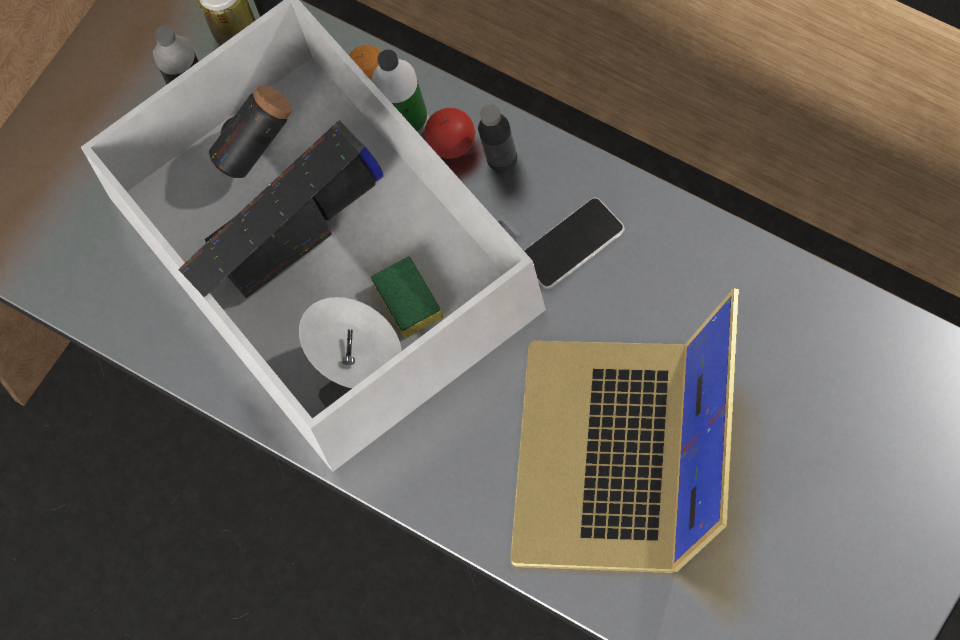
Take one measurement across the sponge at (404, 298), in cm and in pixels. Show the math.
Physical size ≈ 6.7 cm
Opposite edges: (387, 308), (426, 286)
Size in pixels = √((426 − 387)² + (308 − 286)²) = 45 px
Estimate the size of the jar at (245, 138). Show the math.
Physical size ≈ 15.0 cm
Opposite edges: (221, 171), (279, 93)
Size in pixels = √((279 − 221)² + (171 − 93)²) = 97 px
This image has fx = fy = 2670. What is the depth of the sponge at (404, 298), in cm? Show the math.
Distance = focal length × physical size ÷ size in pixels = 2670 × 6.7 ÷ 45 = 397.5 cm
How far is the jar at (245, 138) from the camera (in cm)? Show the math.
Distance = focal length × physical size ÷ size in pixels = 2670 × 15.0 ÷ 97 = 412.9 cm
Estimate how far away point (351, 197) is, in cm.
406.0
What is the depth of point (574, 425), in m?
3.89
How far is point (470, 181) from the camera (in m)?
4.09
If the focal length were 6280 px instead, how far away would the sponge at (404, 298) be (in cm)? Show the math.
Distance = focal length × physical size ÷ size in pixels = 6280 × 6.7 ÷ 45 = 935.0 cm
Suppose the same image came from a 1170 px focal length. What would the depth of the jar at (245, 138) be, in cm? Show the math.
Distance = focal length × physical size ÷ size in pixels = 1170 × 15.0 ÷ 97 = 180.9 cm
